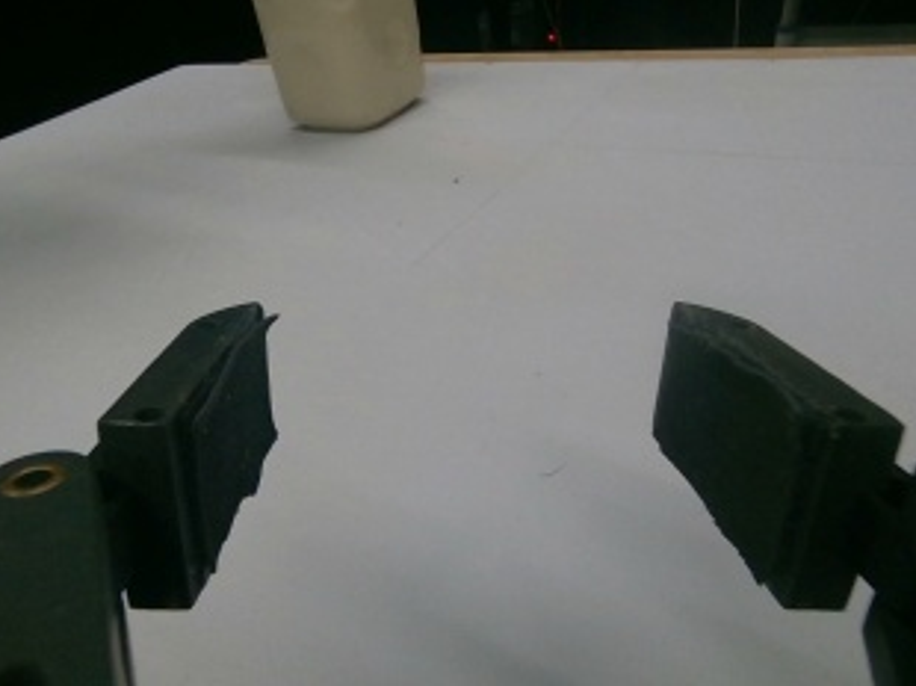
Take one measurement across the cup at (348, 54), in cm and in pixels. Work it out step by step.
True size ≈ 9.8 cm
Opposite edges: (267, 54), (421, 54)
Apparent size = 421 − 267 = 154 px
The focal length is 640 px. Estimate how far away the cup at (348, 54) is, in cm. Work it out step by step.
Distance from the camera = focal length × true size / apparent size = 640 × 9.8 / 154 = 40.7 cm
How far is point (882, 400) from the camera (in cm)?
16.5
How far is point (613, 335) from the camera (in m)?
0.20
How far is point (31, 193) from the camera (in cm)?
43.0
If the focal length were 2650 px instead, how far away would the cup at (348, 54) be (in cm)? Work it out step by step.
Distance from the camera = focal length × true size / apparent size = 2650 × 9.8 / 154 = 168.6 cm
